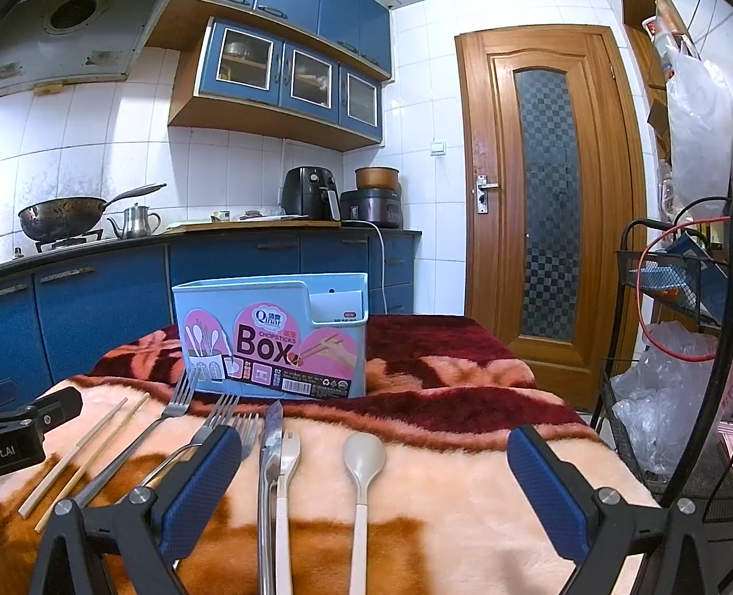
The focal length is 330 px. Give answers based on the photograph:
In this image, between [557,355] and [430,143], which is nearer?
[557,355]

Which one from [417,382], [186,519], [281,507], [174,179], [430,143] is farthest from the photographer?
[430,143]

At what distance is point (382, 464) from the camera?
0.183 m

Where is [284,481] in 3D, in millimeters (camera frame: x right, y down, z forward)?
(-49, 106, 162)

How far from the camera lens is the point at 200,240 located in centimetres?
79.6

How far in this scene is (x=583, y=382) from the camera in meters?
1.192

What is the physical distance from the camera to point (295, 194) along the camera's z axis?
4.425ft

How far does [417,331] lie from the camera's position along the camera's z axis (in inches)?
19.18

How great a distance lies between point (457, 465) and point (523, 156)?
1.425 m

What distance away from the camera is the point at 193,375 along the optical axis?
0.287m

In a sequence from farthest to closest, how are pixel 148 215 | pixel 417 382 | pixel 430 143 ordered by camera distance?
pixel 430 143 > pixel 148 215 > pixel 417 382

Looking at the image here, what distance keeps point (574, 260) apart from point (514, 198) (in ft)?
1.239

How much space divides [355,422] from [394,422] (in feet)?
0.100

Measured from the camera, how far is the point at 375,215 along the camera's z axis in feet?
5.046

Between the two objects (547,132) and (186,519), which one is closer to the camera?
(186,519)

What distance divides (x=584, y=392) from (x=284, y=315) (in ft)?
4.823

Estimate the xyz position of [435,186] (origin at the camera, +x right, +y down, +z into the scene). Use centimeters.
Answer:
(34.9, -58.0, 157.2)

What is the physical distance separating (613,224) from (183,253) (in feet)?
5.130

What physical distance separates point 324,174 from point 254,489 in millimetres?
1392

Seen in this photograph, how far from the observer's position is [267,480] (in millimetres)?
157

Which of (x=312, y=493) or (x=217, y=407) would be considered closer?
(x=312, y=493)

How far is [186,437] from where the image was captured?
0.203 meters

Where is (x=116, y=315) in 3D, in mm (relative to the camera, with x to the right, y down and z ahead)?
(-617, 24, 621)
